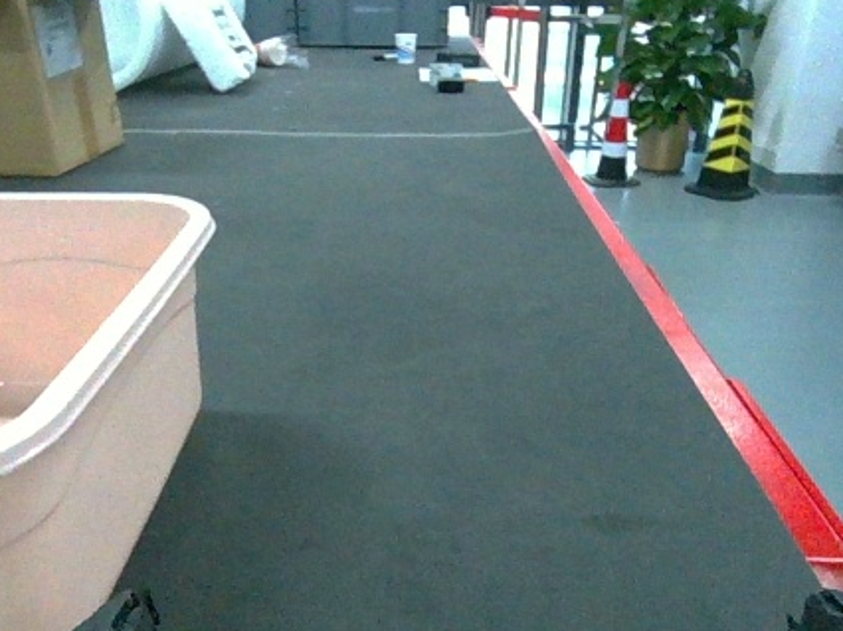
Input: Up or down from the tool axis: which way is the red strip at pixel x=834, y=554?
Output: down
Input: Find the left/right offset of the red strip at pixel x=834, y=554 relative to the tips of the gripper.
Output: 23.3 cm to the right
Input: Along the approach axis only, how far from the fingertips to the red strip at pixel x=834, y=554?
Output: 27.7 cm
